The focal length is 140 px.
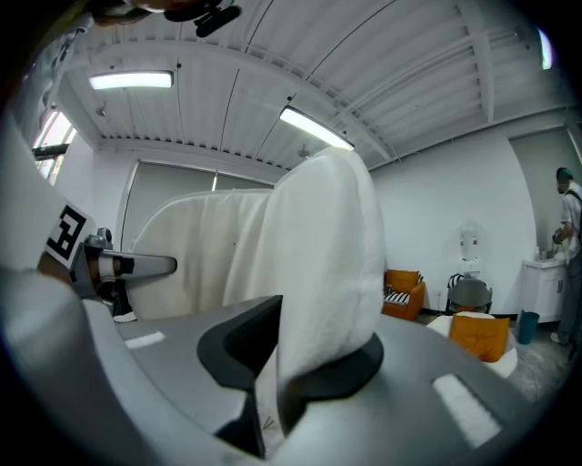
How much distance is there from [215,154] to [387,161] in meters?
3.382

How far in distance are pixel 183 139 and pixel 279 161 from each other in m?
2.004

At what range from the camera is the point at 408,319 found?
4.058 ft

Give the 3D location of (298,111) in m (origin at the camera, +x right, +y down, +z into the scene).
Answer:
(0.059, -1.313, 1.258)

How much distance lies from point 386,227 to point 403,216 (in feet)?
1.230

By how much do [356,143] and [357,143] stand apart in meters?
0.036

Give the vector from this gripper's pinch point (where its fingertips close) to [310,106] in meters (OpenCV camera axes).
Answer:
(0.234, -1.670, 1.351)

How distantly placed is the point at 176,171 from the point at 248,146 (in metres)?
1.607

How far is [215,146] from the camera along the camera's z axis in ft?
7.329

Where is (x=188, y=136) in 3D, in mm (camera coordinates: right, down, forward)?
(-1889, -1661, 1840)

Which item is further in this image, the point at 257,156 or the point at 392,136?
the point at 257,156

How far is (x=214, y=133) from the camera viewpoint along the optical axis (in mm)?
1872

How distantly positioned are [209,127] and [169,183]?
141.9cm

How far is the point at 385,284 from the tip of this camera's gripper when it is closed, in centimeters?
251.7

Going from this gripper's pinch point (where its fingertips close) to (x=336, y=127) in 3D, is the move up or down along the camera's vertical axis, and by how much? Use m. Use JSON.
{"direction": "up", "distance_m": 1.622}

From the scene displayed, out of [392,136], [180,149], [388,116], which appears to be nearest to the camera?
[388,116]

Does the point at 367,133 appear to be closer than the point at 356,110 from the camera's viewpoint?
No

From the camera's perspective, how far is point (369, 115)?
145.1 cm

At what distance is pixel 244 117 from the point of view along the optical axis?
1.627 m

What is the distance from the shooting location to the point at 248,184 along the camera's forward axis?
2.924 m

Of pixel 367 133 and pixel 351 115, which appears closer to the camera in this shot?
pixel 351 115

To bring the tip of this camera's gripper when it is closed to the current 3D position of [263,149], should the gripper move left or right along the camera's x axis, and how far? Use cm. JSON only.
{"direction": "left", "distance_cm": 57.5}

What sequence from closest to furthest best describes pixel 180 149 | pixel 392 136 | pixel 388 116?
pixel 388 116 < pixel 392 136 < pixel 180 149

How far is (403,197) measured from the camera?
2.008 m

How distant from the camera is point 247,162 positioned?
2.688 m

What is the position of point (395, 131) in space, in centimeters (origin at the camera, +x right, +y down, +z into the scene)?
(163.5, -156.8, 162.5)

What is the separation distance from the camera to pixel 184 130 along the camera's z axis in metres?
1.673
